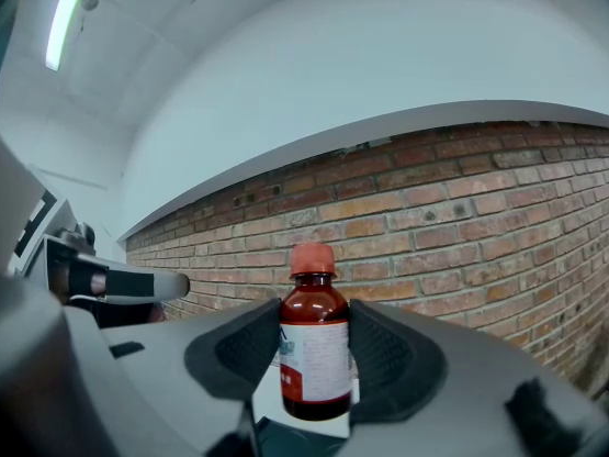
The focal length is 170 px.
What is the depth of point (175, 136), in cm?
72.7
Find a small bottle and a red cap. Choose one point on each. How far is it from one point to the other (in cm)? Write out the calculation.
Small bottle: at (315, 344), depth ≈ 8.3 cm
Red cap: at (313, 257), depth ≈ 10.3 cm
Gap across the image ≈ 4.8 cm
Depth gap = 10.3 - 8.3 = 2.0 cm
Distance = √(gap across the image² + depth gap²) = √(4.8² + 2.0²) = 5.2 cm
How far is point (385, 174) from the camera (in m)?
0.437
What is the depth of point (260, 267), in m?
0.547
